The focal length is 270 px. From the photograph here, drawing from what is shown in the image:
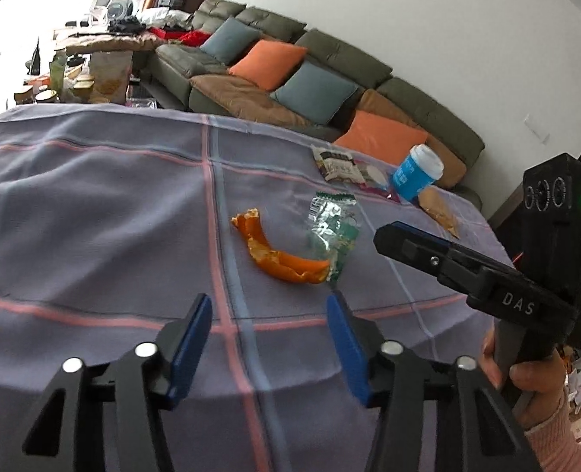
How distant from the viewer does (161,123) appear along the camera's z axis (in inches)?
8.20

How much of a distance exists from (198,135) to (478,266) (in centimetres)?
23.8

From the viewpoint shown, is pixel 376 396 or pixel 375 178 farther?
pixel 375 178

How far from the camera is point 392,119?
46.83 inches

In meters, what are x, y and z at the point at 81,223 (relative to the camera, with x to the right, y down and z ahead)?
(-0.119, -0.007, 0.118)

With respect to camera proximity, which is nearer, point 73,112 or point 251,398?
point 251,398

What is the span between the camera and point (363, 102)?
1251 mm

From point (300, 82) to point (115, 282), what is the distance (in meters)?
1.470

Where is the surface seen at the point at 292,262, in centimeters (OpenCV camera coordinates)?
(0.1, 1.7, 17.3)

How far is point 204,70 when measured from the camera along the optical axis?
1297 millimetres

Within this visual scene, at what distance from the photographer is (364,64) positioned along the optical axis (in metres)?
1.262

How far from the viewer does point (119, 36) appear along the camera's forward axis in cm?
126.3

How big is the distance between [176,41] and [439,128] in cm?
196.6

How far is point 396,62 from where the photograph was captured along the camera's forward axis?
1.267m

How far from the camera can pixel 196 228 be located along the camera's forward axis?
0.160m

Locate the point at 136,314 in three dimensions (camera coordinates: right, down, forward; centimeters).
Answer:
(-7.4, 3.9, 11.0)

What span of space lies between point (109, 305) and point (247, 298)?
0.255 feet

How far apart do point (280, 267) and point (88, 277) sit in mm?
114

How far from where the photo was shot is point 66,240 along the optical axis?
10.8cm

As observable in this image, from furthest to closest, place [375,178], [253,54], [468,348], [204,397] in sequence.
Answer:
[253,54], [375,178], [468,348], [204,397]

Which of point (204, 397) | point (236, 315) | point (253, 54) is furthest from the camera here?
point (253, 54)

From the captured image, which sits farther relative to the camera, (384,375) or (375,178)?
(375,178)

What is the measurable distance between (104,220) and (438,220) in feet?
1.326
